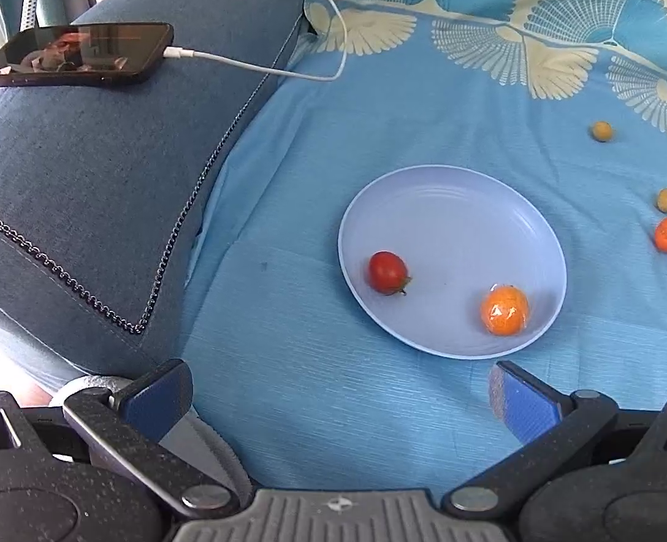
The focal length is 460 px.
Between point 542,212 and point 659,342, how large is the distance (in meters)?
0.17

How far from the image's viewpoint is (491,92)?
0.51 m

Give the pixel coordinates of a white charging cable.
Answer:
[343,41]

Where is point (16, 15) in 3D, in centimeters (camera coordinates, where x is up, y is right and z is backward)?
(49.4, -62.9, -63.0)

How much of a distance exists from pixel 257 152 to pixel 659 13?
65.2cm

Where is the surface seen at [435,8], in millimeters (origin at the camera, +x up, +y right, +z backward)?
(399, 154, -602)

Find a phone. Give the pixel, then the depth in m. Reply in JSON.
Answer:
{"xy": [78, 54], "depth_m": 0.279}

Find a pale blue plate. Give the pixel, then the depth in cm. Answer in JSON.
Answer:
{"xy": [455, 213], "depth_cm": 40.4}

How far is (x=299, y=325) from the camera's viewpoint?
34.5 cm

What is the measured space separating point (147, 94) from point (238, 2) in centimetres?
19.1

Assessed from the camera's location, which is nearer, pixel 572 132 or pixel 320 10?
pixel 572 132

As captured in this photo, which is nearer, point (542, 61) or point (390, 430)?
point (390, 430)

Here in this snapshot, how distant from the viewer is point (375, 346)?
335mm

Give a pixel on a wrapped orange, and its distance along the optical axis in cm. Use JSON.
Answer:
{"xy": [505, 311], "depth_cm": 31.9}

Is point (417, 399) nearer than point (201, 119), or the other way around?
point (417, 399)

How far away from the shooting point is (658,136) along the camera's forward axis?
49.6 cm

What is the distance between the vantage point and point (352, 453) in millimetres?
296

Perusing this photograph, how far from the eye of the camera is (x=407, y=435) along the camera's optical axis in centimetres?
30.1

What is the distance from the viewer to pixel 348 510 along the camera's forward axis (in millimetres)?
60

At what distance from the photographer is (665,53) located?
0.50 metres

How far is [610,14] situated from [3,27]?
1.11 meters
